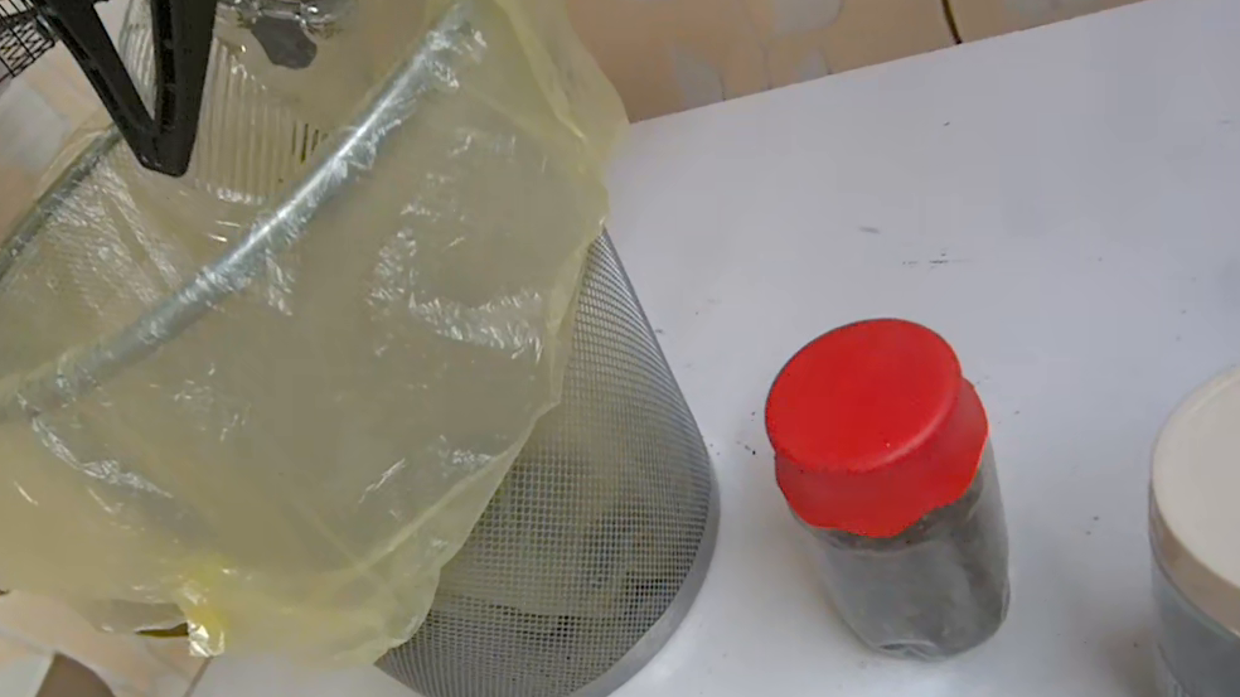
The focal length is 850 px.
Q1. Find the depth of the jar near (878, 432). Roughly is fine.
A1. It's 27 cm away.

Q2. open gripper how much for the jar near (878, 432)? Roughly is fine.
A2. About 7 cm.

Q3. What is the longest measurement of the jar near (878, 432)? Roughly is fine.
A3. I'd put the jar near (878, 432) at 13 cm.

